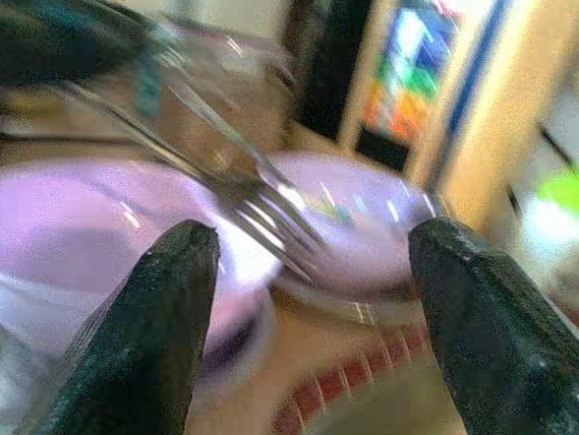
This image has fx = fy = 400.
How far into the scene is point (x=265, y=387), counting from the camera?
Around 200 millimetres
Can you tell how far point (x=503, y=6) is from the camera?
Around 281 millimetres
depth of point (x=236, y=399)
Around 189 millimetres
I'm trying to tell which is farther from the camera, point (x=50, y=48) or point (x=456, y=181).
Point (x=456, y=181)
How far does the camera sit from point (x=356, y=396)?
Around 223 millimetres
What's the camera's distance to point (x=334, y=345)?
Around 240 millimetres
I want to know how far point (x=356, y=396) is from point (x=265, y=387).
Around 56 millimetres
